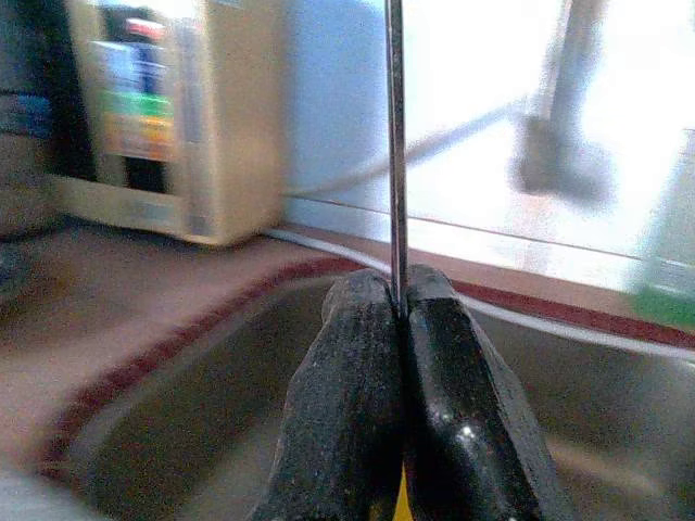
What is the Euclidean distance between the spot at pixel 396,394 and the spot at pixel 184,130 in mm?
388mm
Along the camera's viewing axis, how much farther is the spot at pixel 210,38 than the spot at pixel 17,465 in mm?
157mm
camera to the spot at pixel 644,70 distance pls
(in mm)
386mm
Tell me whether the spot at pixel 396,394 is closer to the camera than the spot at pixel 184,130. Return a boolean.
true
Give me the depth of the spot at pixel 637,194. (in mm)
416mm
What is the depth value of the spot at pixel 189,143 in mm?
398mm
